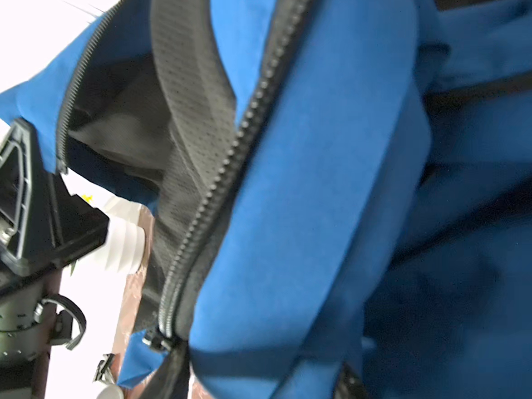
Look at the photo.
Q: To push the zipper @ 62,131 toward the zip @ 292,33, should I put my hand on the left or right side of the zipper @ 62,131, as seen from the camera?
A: Left.
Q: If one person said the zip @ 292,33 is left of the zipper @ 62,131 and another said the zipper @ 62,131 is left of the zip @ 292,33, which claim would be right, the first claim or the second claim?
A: The second claim.
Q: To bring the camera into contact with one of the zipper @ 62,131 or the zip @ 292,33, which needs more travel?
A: The zipper.
